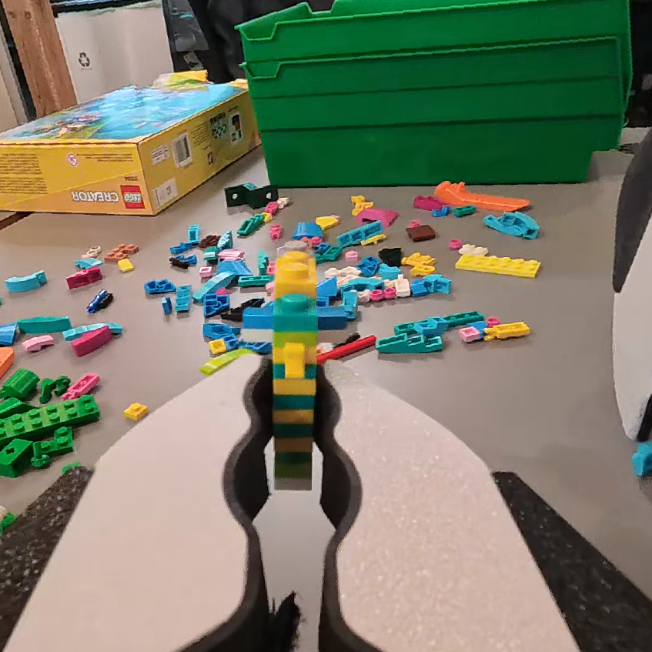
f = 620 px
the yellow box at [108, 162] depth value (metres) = 0.54
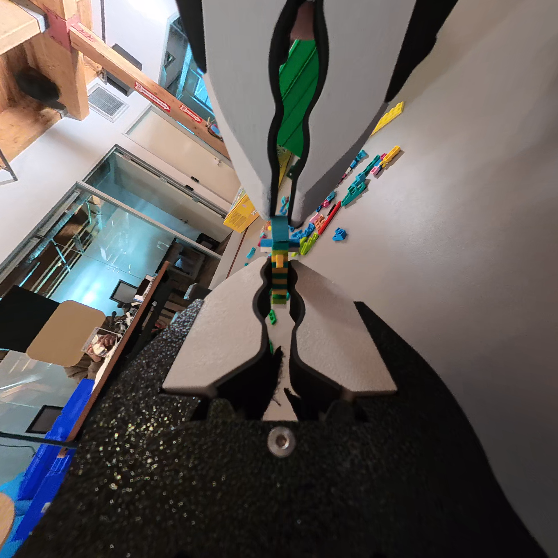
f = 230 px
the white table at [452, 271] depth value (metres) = 0.14
